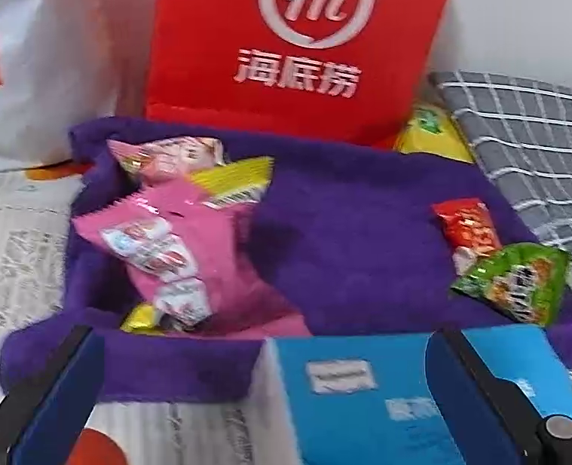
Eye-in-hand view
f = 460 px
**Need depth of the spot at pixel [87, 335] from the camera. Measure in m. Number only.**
0.100

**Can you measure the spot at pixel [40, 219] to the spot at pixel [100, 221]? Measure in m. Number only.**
0.108

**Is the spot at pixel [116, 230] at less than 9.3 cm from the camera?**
no

